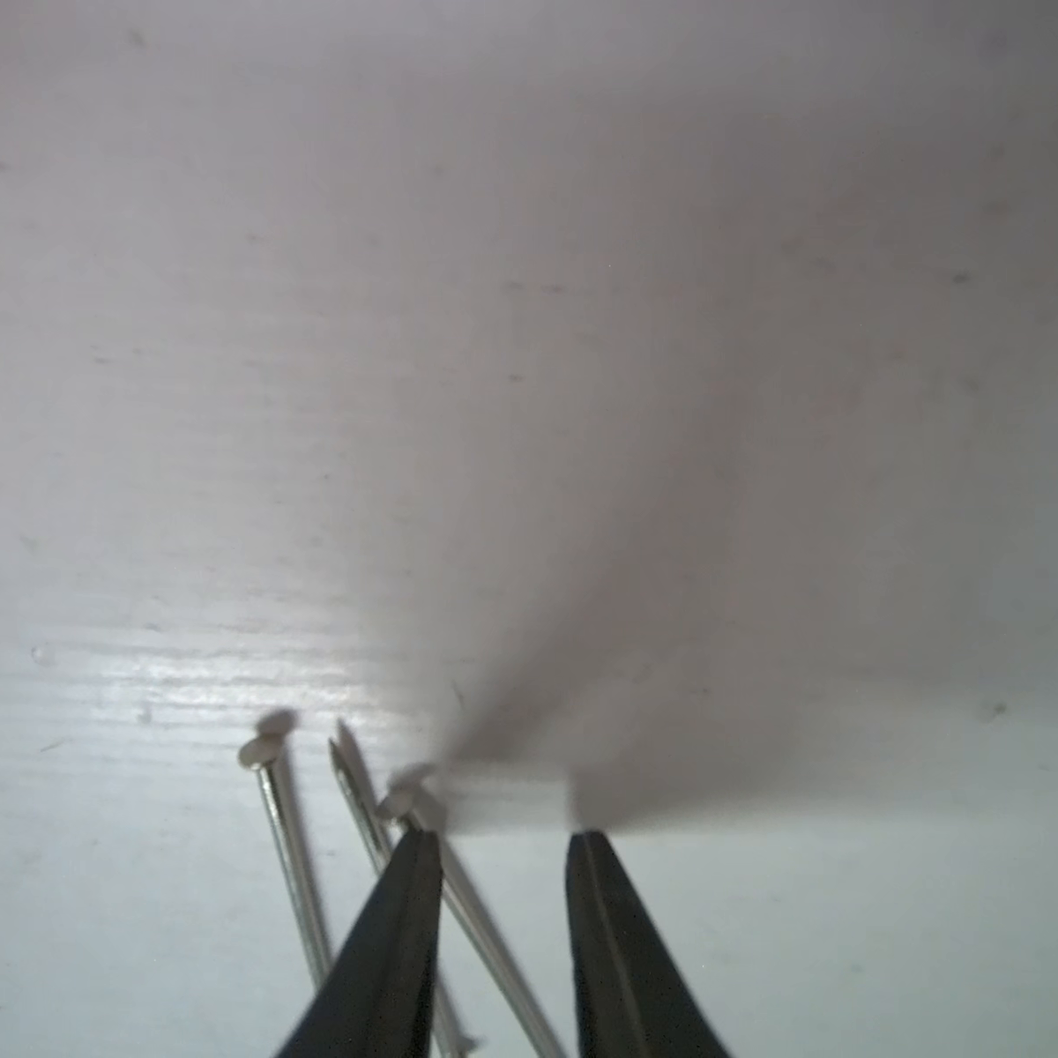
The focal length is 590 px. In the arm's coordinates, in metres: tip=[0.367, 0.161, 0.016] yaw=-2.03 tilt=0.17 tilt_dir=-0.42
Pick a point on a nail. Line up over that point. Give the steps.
Nail: pixel (266, 751)
Spot straight below the gripper: (504, 817)
Offset right in the image ~ -0.040 m
Offset up in the image ~ 0.014 m
Image right, in the arm's axes = (cos(yaw), sin(yaw)) = (cos(-2.03), sin(-2.03)) = (-0.443, -0.896)
Image up, in the arm's axes = (-sin(yaw), cos(yaw)) = (0.896, -0.443)
Move = offset right * image right + offset up * image up = -0.040 * (-0.443, -0.896) + 0.014 * (0.896, -0.443) = (0.030, 0.030) m
Goal = tip + move = (0.367, 0.161) + (0.030, 0.030) = (0.397, 0.191) m
Distance to move = sqrt(0.030**2 + 0.030**2) = 0.042 m
Lined up before the move (within 0.02 m)? 0.042 >= 0.02, so no
